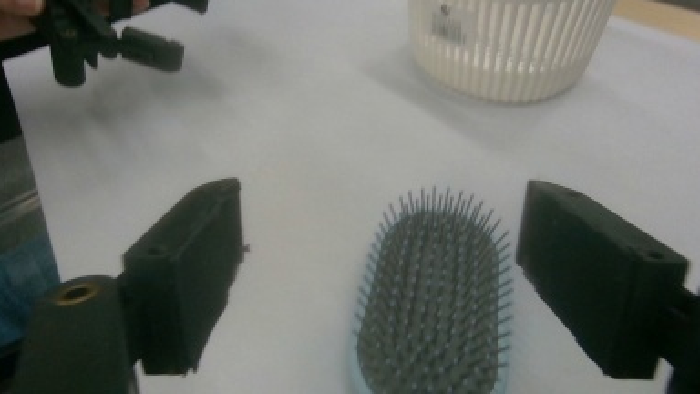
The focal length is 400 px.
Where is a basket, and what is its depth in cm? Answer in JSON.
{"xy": [509, 13], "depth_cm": 25.3}
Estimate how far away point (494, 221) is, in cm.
24.0
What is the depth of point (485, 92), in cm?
31.0
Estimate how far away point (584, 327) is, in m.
0.08
